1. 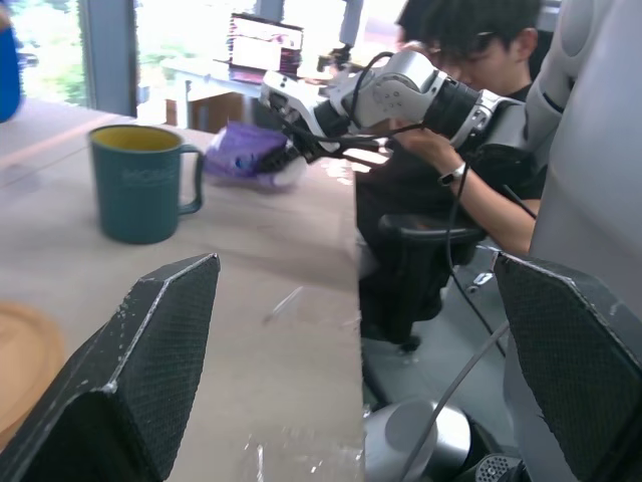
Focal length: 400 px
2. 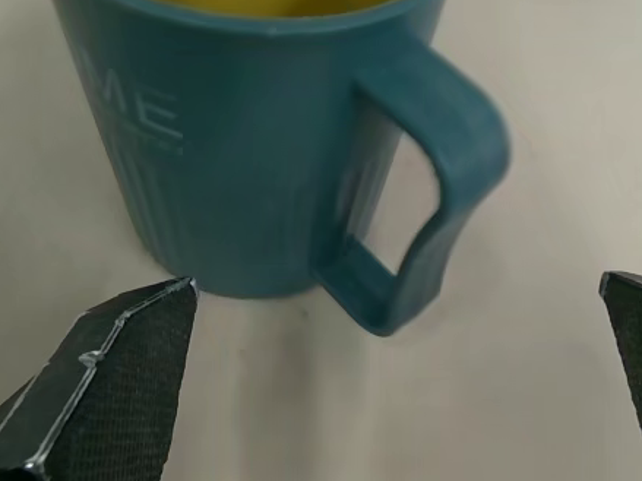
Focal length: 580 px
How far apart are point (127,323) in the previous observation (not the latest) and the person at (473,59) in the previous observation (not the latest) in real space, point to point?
The estimated distance from the person at (473,59) in the previous observation (not the latest) to point (127,323) in the previous observation (not the latest) is 82.9 centimeters.

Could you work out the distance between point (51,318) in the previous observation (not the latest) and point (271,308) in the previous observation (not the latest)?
From point (51,318) in the previous observation (not the latest) to point (271,308) in the previous observation (not the latest) it is 15.1 centimeters.

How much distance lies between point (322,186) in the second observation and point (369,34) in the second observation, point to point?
The actual distance between point (322,186) in the second observation and point (369,34) in the second observation is close to 3.6 centimeters.

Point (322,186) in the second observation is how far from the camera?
The camera's distance to point (322,186) in the second observation comes out to 11.9 centimeters.

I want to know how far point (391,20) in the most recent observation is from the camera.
Relative to the camera, point (391,20) in the most recent observation sits at a depth of 9.2 centimeters.

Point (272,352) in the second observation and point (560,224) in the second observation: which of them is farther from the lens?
In terms of distance to the camera, between point (272,352) in the second observation and point (560,224) in the second observation the larger belongs to point (560,224) in the second observation.

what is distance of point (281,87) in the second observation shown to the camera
The camera sees point (281,87) in the second observation shown at a depth of 9.3 centimeters.

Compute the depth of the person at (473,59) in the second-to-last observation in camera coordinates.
The person at (473,59) in the second-to-last observation lies at roughly 74.1 centimeters from the camera.

